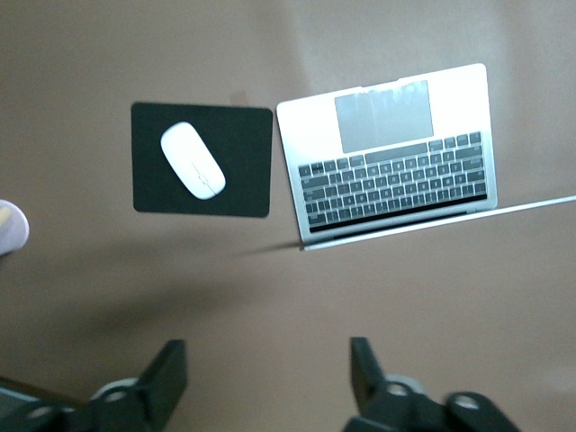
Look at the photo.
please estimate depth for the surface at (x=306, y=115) Around 49.9 centimeters.
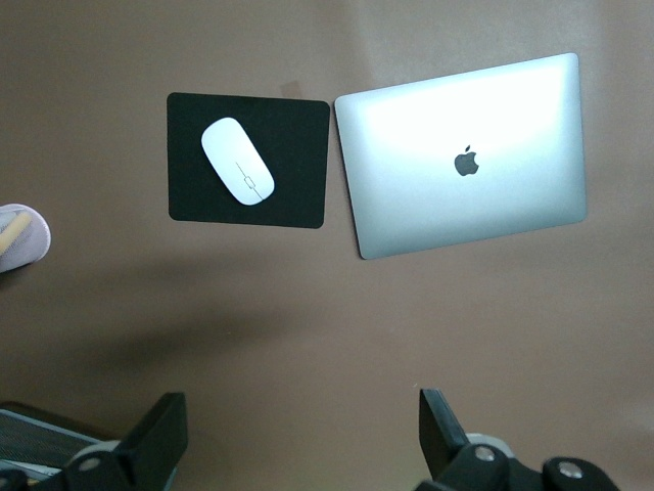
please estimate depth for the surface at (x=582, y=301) Around 54.7 centimeters.
